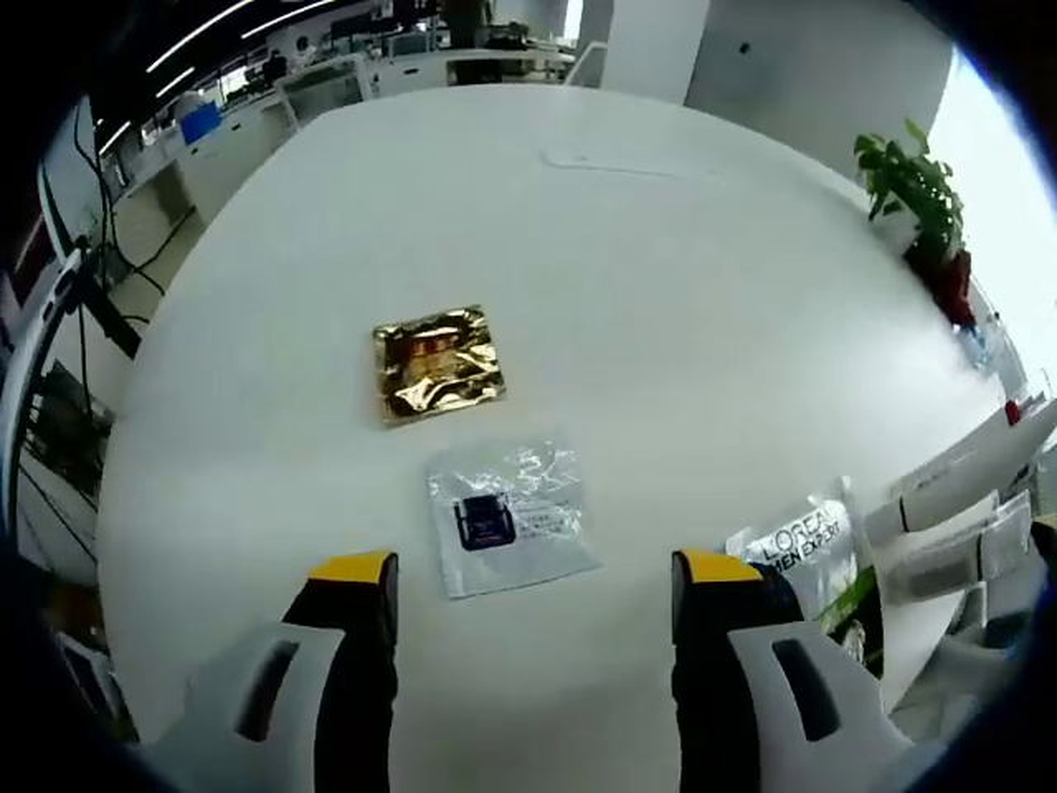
Question: With fingers that open to 0.03 meters, is the gold wrapper too wide for the gripper to close around it? (yes/no)
Answer: yes

Question: The direction from the small packet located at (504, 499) to the gold wrapper in the image: down or up?
Answer: up

